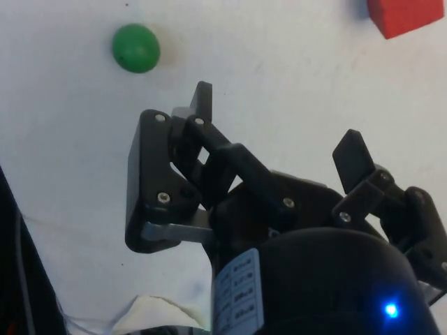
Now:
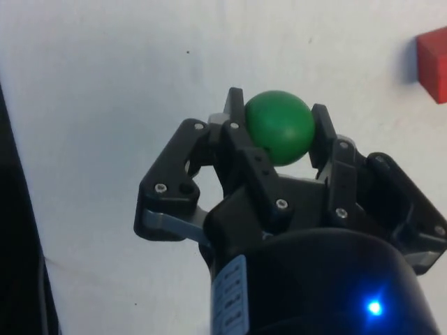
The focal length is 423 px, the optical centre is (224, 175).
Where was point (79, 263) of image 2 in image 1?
[57, 222]
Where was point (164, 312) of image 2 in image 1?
[147, 265]
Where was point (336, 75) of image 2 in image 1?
[285, 15]
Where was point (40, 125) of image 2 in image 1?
out of view
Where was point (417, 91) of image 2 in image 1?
[368, 27]
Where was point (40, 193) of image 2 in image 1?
[6, 155]
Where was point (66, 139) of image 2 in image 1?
[22, 99]
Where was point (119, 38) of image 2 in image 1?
out of view
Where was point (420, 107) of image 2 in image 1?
[375, 44]
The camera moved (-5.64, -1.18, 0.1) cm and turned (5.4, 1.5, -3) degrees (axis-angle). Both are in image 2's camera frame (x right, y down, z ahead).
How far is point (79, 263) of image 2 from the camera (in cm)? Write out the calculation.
Match in image 1: (57, 222)
Lens distortion: small
Corrected for the turn = (57, 222) rotated by (-5.4, -1.5, 3) degrees = (38, 254)
Parallax in x = 38 - 79 = -41 px
Pixels from centre = 38 - 224 = -186 px
Depth = (focal length × move right - pixels from centre × move ahead) / parallax = (423 × (-5.64) - (-186) × 0.1) / (-41) = (-2385.72 - (-18.6)) / (-41) = -2367.12 / (-41) = 57.7 cm
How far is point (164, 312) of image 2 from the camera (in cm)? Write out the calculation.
Match in image 1: (147, 265)
Lens distortion: small
Corrected for the turn = (147, 265) rotated by (-5.4, -1.5, 3) degrees = (128, 304)
Parallax in x = 128 - 164 = -36 px
Pixels from centre = 128 - 224 = -96 px
Depth = (focal length × move right - pixels from centre × move ahead) / parallax = (423 × (-5.64) - (-96) × 0.1) / (-36) = (-2385.72 - (-9.6)) / (-36) = -2376.12 / (-36) = 66.0 cm
